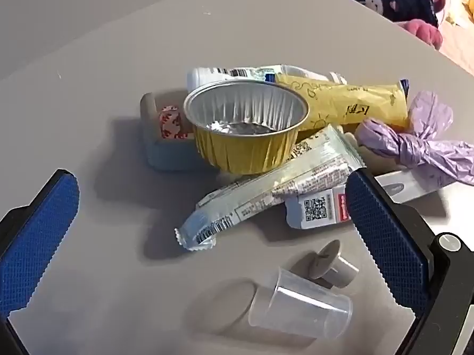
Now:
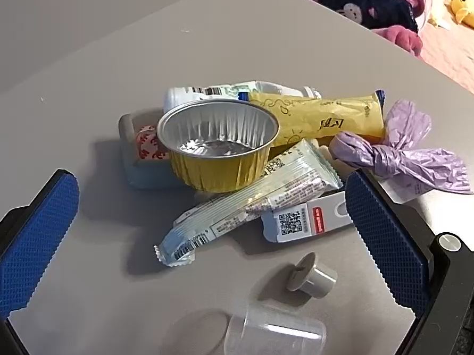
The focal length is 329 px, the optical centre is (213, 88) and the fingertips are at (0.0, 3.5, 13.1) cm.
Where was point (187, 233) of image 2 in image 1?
[210, 215]
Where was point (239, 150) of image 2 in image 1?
[265, 131]
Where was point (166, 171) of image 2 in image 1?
[189, 151]
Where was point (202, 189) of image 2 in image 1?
[228, 170]
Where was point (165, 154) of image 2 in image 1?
[188, 135]
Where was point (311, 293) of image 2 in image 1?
[333, 282]
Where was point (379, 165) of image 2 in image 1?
[404, 154]
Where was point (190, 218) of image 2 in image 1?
[213, 200]
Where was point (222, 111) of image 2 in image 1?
[248, 92]
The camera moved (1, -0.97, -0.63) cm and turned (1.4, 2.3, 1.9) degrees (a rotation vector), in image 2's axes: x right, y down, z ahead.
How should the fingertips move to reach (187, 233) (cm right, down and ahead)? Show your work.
In image 1: (210, 215)
Lens distortion: too large to triangulate
Depth by eye ≈ 19.4 cm
Right of the camera ≈ -1.7 cm
Down from the camera ≈ 9.2 cm
From the fingertips = (right, down, depth) − fingertips = (-1.7, 9.2, 19.4) − (0.0, 3.5, 13.1) = (-1.7, 5.7, 6.3) cm
Between the fingers? no
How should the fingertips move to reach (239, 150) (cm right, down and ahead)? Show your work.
In image 1: (265, 131)
Lens distortion: too large to triangulate
Depth by eye ≈ 24.8 cm
Right of the camera = (x − centre x) × depth ÷ focal length = (239 − 213) × 24.8 ÷ 329 = 2.0 cm
Down from the camera = (y − centre y) × depth ÷ focal length = (150 − 88) × 24.8 ÷ 329 = 4.7 cm
From the fingertips = (right, down, depth) − fingertips = (2.0, 4.7, 24.8) − (0.0, 3.5, 13.1) = (2.0, 1.2, 11.7) cm
Between the fingers? no
